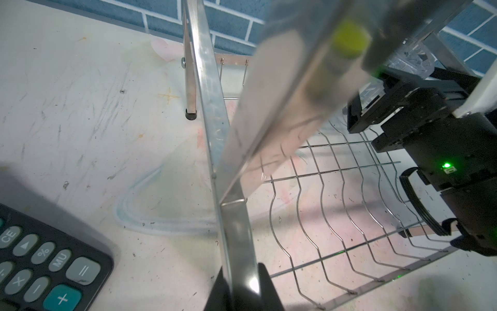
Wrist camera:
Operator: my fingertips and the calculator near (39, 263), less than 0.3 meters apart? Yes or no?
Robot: Yes
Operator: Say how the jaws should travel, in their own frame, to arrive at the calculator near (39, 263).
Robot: Left 0.171 meters, then down 0.045 meters, then forward 0.040 meters
